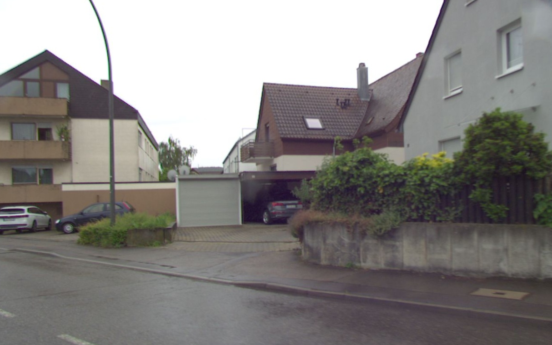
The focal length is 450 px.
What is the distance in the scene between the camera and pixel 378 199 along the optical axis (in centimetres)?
928

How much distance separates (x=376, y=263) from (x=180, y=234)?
10552mm

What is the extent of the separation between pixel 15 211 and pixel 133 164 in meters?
8.07

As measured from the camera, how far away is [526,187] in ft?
23.4

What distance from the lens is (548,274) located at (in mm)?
6735

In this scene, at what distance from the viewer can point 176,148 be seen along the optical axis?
8025 cm

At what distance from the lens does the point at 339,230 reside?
955 centimetres

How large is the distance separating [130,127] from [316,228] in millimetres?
24940

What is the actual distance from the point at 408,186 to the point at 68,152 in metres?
27.5

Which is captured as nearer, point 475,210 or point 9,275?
point 475,210

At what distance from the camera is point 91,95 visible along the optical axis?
3182 centimetres

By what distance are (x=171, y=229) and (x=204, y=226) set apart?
4.96 metres

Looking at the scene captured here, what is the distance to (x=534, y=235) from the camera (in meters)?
6.90

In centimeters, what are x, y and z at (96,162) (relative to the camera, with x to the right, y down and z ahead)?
(-1186, -58, 3160)

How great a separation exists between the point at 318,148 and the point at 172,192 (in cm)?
880

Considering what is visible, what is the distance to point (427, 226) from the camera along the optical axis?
8.21m

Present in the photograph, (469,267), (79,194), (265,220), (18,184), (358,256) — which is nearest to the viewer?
(469,267)

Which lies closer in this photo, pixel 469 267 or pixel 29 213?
pixel 469 267

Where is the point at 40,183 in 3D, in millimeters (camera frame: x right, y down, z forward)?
(-14686, 751, 30052)

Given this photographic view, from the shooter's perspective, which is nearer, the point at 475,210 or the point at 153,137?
the point at 475,210

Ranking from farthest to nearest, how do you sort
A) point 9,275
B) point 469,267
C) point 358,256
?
point 9,275 > point 358,256 > point 469,267

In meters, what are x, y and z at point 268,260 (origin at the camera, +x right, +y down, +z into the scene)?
(-0.16, 2.02, 10.65)

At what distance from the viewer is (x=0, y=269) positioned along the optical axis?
1156 cm
